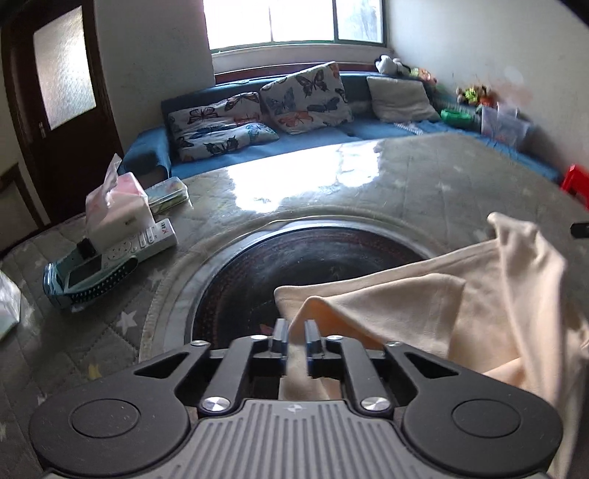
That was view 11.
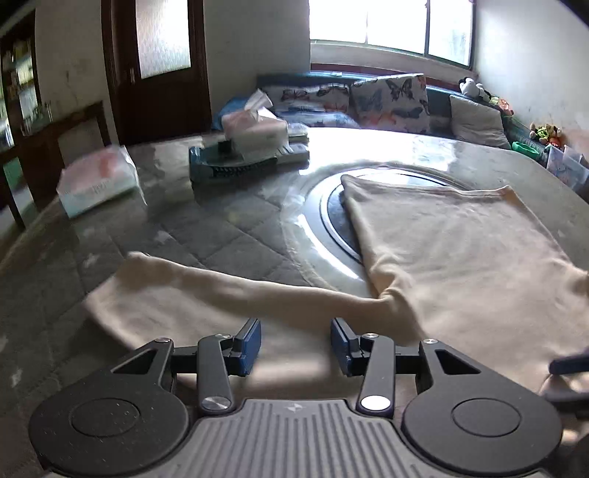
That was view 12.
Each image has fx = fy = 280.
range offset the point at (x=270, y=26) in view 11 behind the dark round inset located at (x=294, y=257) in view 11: 1.63 m
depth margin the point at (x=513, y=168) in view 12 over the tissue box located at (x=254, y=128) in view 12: 0.08 m
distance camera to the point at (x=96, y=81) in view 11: 1.21 m
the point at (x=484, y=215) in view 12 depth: 0.29 m
